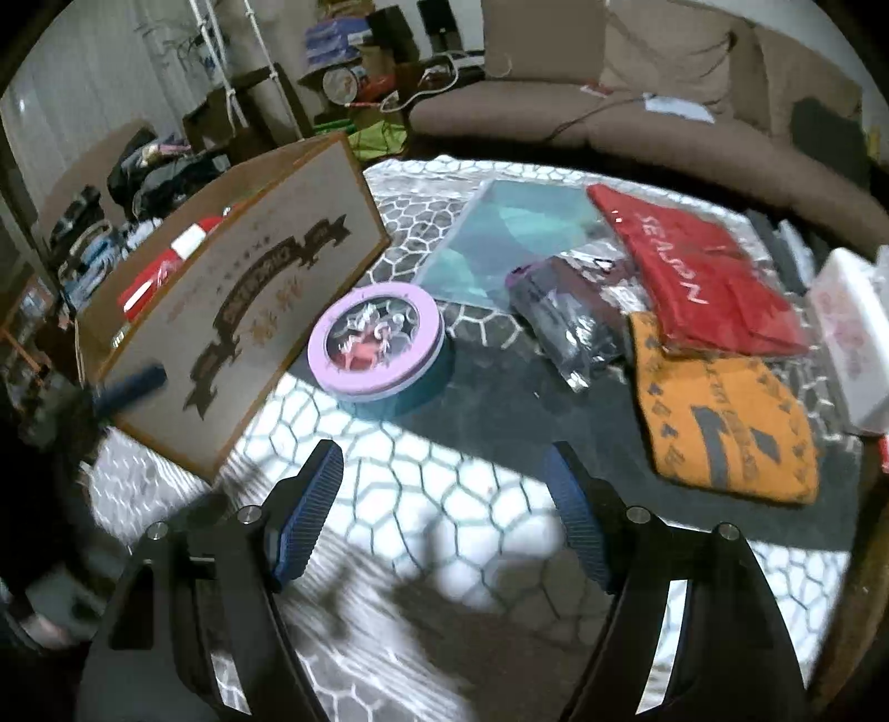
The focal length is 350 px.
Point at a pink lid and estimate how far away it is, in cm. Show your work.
Pixel: (378, 334)
Edges: (311, 369), (437, 306)
Apparent size = sqrt((437 - 311)^2 + (369 - 306)^2) = 141 px
Actual size: about 10.6 cm
Distance from the camera = focal length * actual size / apparent size = 350 * 10.6 / 141 = 26.3 cm
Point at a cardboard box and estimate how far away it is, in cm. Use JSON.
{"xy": [226, 327], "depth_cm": 24.2}
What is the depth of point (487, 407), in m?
0.250
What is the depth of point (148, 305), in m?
0.173
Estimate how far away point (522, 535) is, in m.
0.190
